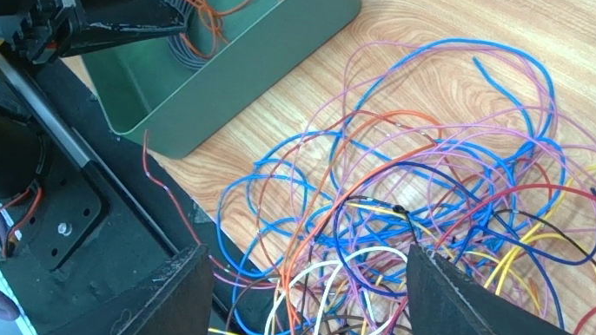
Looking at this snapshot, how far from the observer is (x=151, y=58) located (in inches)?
18.30

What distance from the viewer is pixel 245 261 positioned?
0.367 meters

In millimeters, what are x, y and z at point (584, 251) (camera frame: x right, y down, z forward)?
(138, 40, 264)

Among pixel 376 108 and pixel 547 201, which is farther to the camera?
pixel 376 108

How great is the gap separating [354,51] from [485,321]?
0.297 m

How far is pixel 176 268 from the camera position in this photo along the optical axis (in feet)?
0.403

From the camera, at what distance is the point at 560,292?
0.923ft

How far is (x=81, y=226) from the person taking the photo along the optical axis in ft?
1.395

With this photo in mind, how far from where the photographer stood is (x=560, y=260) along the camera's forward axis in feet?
0.880

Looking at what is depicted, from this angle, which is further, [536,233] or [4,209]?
[4,209]

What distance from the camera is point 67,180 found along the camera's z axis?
0.445 meters

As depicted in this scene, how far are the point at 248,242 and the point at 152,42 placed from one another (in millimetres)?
201

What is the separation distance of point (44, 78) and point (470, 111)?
0.389m

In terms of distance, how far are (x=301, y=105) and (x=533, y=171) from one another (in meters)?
0.157

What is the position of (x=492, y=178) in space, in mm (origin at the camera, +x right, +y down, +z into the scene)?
(110, 6, 315)

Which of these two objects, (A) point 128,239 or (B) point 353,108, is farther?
(A) point 128,239

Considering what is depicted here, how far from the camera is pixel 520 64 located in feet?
1.081
